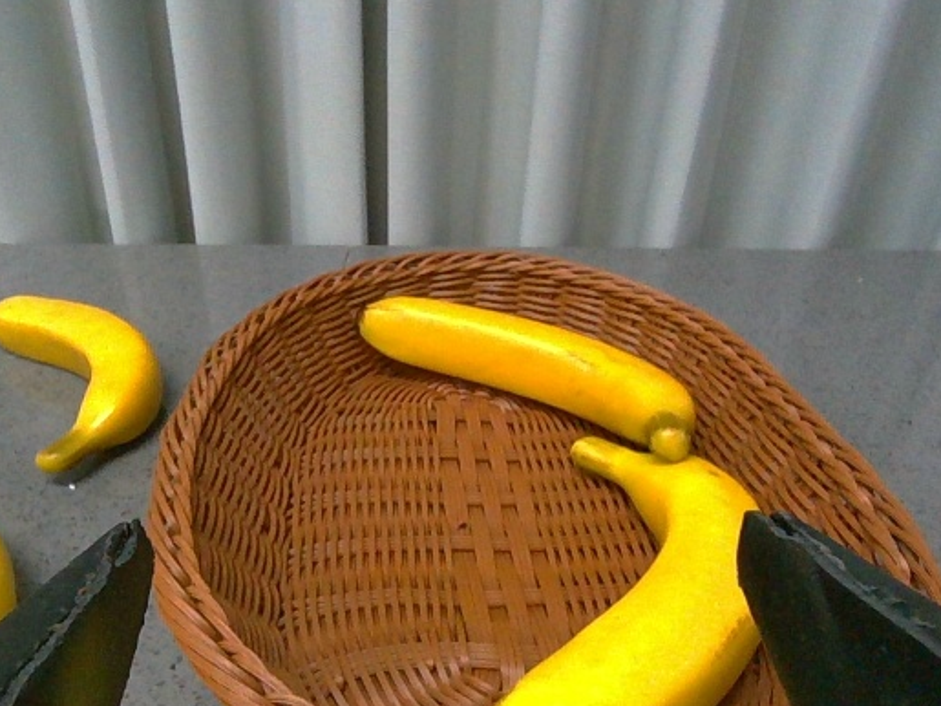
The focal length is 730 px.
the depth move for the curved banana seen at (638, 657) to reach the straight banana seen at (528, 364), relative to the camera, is farther
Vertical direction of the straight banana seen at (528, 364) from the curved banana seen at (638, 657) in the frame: up
